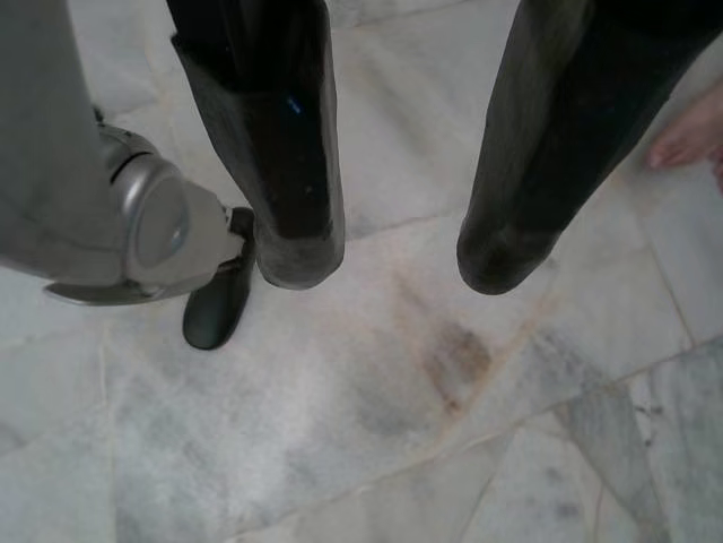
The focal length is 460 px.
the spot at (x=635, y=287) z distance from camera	656 millimetres
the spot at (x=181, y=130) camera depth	608 millimetres
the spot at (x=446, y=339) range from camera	615 millimetres
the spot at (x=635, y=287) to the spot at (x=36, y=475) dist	821 millimetres
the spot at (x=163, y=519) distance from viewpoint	549 millimetres
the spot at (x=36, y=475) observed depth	548 millimetres
